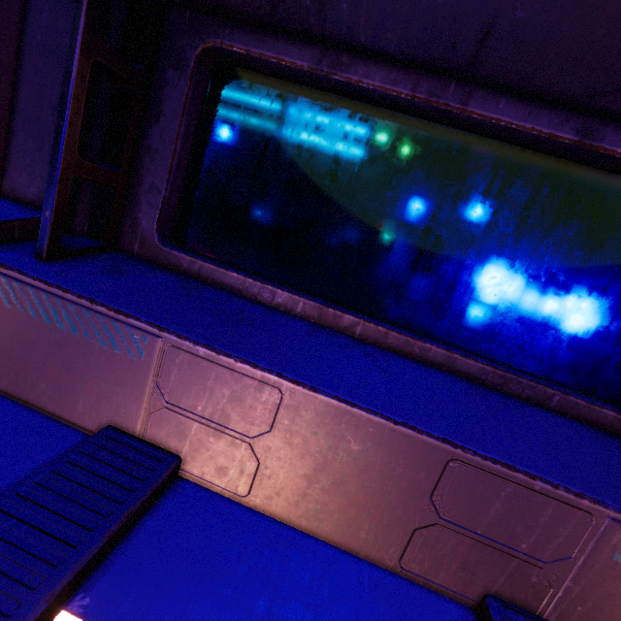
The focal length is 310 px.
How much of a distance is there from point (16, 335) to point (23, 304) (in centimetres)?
17

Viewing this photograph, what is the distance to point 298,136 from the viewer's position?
1.85 m

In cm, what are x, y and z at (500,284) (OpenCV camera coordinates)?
(109, -15, 178)

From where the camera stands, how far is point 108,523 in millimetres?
1076

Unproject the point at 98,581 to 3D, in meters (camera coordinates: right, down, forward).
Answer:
(-0.68, 0.87, 1.00)

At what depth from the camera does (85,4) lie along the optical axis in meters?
1.38

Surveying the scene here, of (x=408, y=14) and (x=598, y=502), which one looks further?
(x=408, y=14)

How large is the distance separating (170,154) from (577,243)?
7.66 ft

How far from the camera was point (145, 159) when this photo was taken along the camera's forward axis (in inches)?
72.6

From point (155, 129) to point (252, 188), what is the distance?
0.63m

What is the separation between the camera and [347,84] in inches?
64.4

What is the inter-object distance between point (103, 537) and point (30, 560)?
0.18m

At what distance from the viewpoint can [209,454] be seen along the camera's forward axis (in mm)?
1438

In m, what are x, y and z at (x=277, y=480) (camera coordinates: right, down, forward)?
(-0.15, 0.77, 1.40)

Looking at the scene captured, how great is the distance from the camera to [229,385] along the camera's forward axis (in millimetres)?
1368

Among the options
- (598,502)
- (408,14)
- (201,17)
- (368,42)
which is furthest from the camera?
(201,17)

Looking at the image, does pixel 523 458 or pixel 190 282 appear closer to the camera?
pixel 523 458

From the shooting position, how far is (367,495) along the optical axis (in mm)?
1333

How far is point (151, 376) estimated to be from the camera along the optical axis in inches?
56.2

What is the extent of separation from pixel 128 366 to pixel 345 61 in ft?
6.06

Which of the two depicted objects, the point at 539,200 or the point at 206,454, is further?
the point at 539,200

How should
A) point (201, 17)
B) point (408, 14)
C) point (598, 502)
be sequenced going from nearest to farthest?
point (598, 502) → point (408, 14) → point (201, 17)

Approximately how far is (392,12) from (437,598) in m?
2.51
